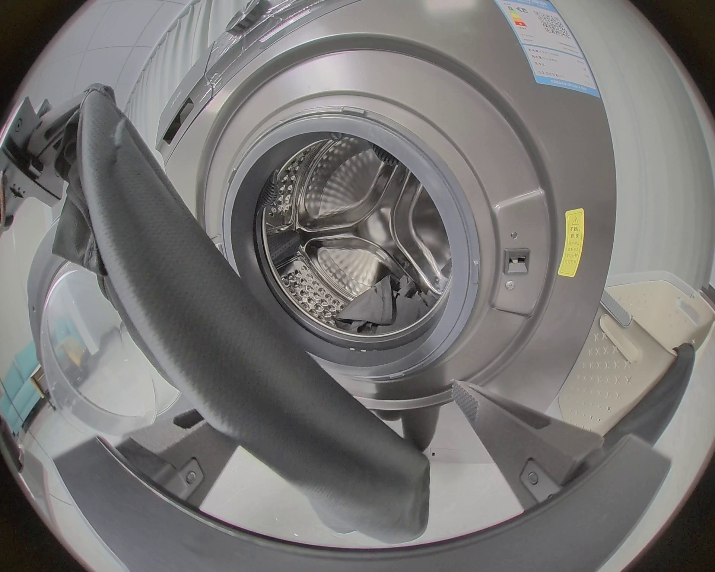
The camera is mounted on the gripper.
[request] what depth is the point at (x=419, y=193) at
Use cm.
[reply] 39.1 centimetres
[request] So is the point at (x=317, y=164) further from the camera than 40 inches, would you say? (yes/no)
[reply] No
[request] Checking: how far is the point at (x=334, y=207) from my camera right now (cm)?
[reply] 48.3 centimetres
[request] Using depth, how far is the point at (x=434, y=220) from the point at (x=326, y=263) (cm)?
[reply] 32.4 centimetres
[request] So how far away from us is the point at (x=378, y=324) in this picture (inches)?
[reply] 16.2 inches
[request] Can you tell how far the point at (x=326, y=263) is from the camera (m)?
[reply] 0.576 metres
